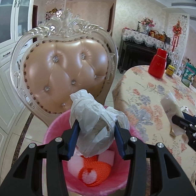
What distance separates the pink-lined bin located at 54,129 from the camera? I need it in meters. That's 0.216 m.
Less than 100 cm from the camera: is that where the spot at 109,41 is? yes
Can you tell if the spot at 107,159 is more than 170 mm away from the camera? yes
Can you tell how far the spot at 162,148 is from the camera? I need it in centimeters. Approximately 5.6 cm.
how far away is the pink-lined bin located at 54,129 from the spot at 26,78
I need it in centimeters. About 24.3 cm, straight-line.
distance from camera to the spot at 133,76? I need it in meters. About 0.562 m.
